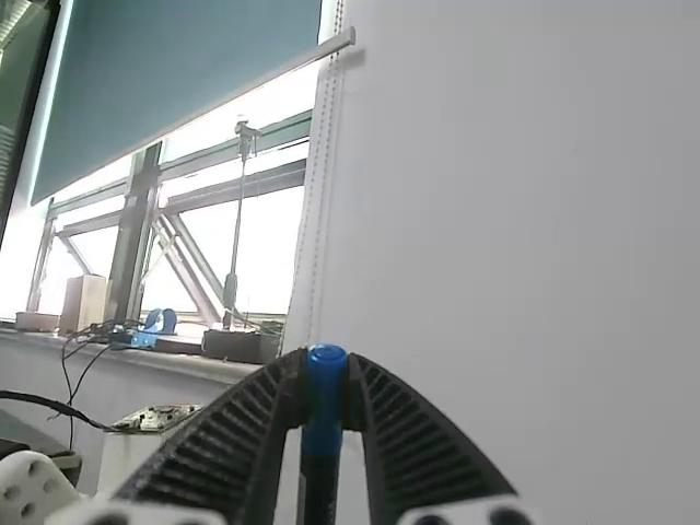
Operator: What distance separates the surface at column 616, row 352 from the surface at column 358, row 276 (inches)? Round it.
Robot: About 14 in apart.
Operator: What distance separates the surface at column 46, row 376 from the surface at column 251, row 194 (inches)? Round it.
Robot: About 35 in apart.
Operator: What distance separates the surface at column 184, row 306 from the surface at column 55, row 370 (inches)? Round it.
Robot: About 18 in apart.
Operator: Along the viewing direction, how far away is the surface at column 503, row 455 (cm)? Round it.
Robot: It's 51 cm away.
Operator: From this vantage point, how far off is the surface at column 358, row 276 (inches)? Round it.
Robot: It's about 28 in away.
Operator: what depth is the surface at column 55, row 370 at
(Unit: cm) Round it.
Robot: Looks like 144 cm.
